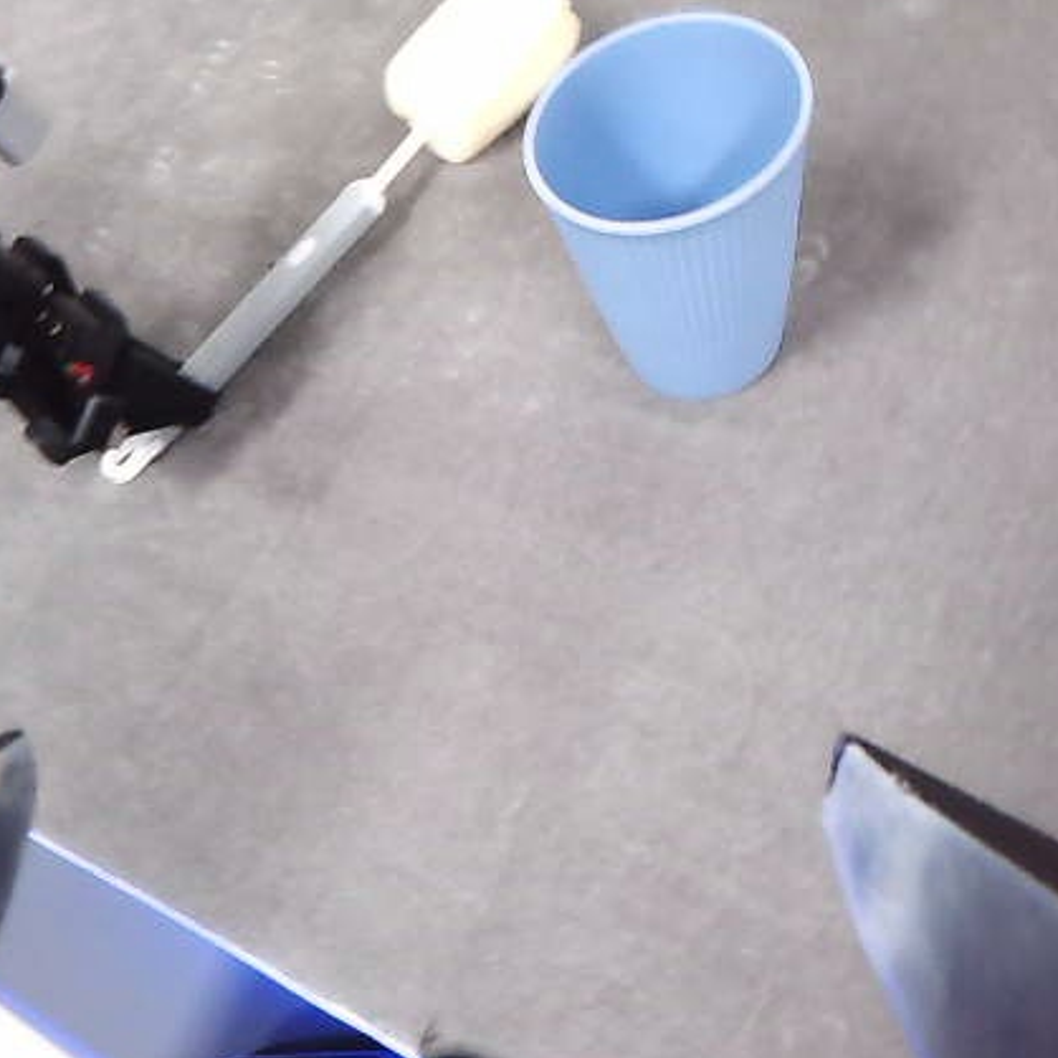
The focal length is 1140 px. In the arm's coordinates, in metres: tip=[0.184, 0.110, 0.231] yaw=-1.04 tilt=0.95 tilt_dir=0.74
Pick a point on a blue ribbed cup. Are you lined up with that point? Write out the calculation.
Blue ribbed cup: at (666, 137)
Going straight down, the gripper lands at: (647, 1045)
Error right in the picture ≈ 0.037 m
Error up in the picture ≈ 0.261 m
Picture right, in the arm's axes = (cos(yaw), sin(yaw)) = (cos(-1.04), sin(-1.04)) = (0.506, -0.862)
Picture up, in the arm's axes = (-sin(yaw), cos(yaw)) = (0.862, 0.506)
Move = error right × picture right + error up × picture up = 0.037 × (0.506, -0.862) + 0.261 × (0.862, 0.506) = (0.244, 0.100) m
New position = tip + move = (0.184, 0.110) + (0.244, 0.100) = (0.428, 0.210) m
Length of the move = √(0.244² + 0.100²) = 0.264 m
Lined up (within 0.02 m)? 0.264 ≥ 0.02, so no
